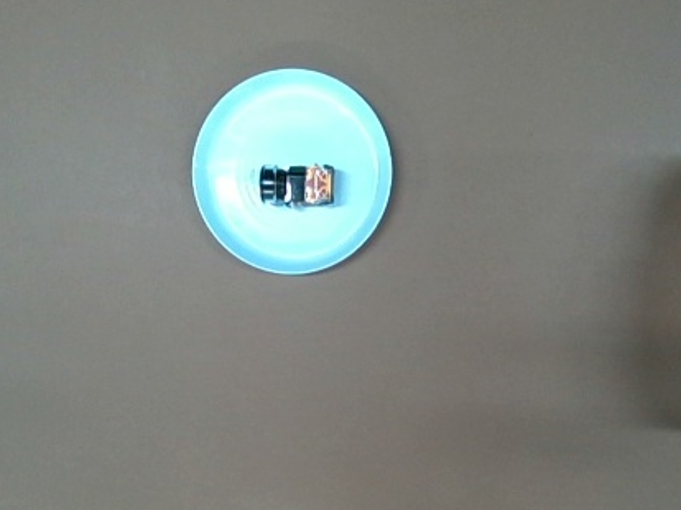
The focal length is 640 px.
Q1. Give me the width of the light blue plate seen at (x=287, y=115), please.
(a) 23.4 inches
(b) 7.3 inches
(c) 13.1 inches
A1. (b) 7.3 inches

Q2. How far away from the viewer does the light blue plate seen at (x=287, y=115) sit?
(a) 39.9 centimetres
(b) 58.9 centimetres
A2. (b) 58.9 centimetres

